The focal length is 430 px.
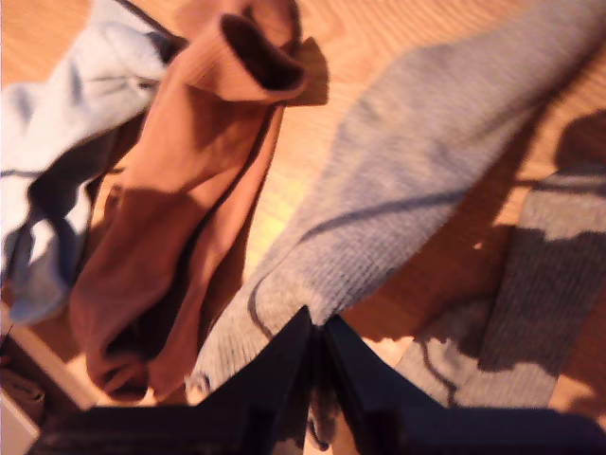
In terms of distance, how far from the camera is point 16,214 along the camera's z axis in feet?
0.918

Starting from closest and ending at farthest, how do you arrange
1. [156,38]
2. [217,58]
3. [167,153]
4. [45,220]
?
[217,58] < [167,153] < [156,38] < [45,220]

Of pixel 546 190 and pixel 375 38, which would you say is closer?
pixel 546 190

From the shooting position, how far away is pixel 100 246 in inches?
10.03

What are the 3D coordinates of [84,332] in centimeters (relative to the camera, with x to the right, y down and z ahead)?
(-12.7, 5.8, 24.3)

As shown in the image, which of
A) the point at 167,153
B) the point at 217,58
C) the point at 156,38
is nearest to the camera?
the point at 217,58

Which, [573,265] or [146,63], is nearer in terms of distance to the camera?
[573,265]

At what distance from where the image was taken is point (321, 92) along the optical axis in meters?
0.245

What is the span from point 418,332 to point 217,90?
0.519 feet

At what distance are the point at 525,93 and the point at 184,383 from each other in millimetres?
251

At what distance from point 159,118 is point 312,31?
0.338 ft

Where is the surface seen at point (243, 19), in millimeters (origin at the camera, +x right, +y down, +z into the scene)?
(-30, -95, 194)

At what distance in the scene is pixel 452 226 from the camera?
0.221 m

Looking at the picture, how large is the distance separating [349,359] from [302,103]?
18.4 cm

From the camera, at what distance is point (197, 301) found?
0.242 metres

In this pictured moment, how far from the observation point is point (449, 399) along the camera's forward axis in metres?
0.221

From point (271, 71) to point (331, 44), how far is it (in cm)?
4.5

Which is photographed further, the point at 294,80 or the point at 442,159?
the point at 294,80

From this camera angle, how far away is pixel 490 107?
0.201 meters

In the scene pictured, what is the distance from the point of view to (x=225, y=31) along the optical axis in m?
0.184

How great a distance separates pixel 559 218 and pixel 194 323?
0.640 feet

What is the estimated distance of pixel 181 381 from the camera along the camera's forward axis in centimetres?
25.9

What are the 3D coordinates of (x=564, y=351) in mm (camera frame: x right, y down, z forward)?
(117, 56, 197)
